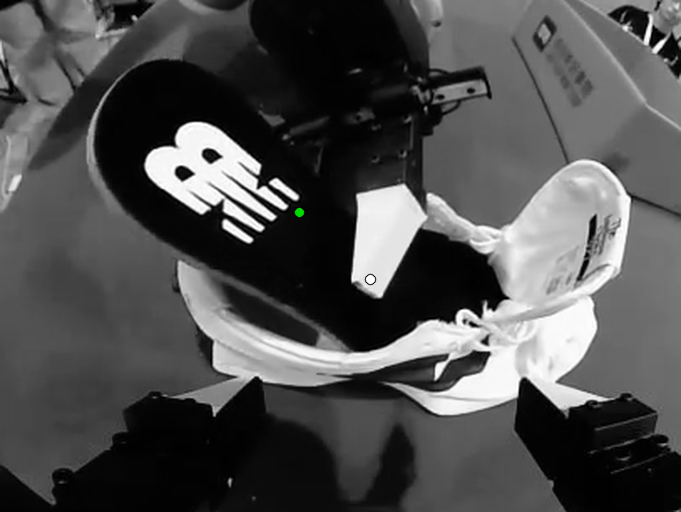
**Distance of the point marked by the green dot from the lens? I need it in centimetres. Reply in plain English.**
About 12 cm from the camera.

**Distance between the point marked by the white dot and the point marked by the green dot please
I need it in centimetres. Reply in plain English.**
Somewhere around 3 cm.

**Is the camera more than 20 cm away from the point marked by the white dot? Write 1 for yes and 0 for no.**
0

